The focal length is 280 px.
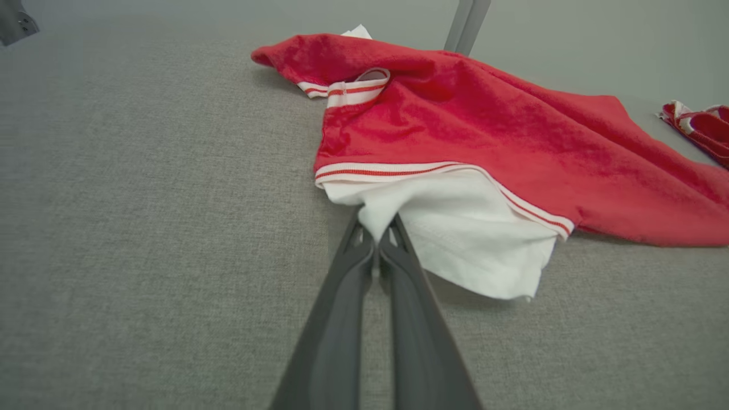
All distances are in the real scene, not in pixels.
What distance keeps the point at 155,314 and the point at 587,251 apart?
0.25m

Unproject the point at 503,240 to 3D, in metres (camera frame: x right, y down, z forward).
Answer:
(0.069, 0.021, 0.137)

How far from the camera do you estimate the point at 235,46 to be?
0.28 m

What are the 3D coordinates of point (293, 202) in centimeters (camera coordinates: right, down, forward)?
(-4.2, 0.3, 16.6)

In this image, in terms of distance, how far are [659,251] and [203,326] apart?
0.984 feet

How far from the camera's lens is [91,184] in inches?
5.94

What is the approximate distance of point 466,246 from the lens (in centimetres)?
13.1

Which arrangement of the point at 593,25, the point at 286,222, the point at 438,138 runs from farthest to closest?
the point at 593,25
the point at 438,138
the point at 286,222

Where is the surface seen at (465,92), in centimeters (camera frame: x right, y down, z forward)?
(8.5, -8.8, 23.2)

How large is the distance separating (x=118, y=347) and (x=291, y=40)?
224mm

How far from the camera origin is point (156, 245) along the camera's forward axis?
0.450ft

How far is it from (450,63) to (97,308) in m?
0.26

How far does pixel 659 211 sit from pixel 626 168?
0.04m

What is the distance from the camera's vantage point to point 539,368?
5.38 inches

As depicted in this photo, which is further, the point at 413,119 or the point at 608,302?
the point at 413,119

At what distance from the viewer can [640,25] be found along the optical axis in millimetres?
653

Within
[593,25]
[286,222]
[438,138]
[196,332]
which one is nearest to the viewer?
[196,332]

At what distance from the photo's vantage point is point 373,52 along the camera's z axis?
0.22m

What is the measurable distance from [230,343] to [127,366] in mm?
41

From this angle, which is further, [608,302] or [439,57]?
[439,57]

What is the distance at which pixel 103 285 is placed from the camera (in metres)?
0.12

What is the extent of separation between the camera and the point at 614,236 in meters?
0.20
